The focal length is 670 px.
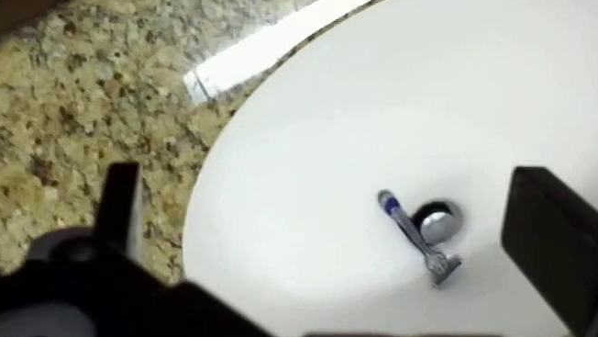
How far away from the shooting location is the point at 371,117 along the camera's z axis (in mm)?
504

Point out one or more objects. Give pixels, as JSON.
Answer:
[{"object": "razor", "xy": [420, 239]}]

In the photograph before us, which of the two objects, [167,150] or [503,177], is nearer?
[167,150]

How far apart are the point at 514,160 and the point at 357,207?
0.13 m

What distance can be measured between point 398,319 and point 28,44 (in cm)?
38.4

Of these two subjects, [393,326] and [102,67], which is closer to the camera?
[102,67]

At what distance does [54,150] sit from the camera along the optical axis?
0.44 meters

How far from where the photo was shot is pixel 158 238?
1.627 ft

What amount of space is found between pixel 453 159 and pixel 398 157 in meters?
0.05

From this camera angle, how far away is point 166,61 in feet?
1.42

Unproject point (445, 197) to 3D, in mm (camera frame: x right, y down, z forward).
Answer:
(116, 22, 568)

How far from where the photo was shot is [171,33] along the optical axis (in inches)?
16.72

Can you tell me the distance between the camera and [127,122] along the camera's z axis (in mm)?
446

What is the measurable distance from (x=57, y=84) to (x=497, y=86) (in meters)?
0.31

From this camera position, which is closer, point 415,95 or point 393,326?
point 415,95

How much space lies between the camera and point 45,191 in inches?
17.83

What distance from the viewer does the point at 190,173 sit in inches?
18.77

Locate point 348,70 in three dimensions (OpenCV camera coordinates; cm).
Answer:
(3.4, -6.9, 47.3)
